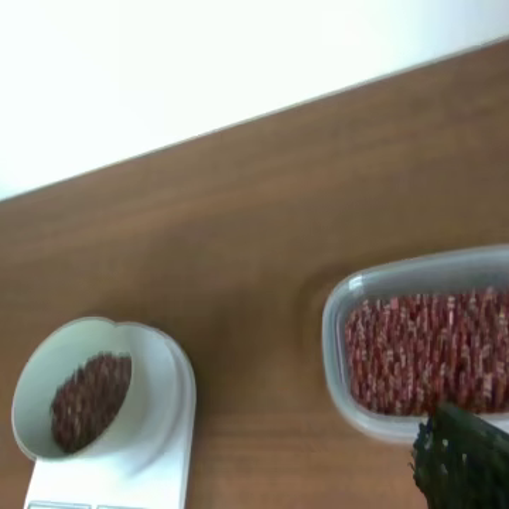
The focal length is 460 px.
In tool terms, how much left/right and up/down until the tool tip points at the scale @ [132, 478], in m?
left: 0.061, down: 0.252
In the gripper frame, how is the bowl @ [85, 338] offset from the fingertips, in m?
left: 0.112, down: 0.174, forward: 0.278
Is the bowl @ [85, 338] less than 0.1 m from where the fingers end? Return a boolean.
false
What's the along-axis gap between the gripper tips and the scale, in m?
0.192
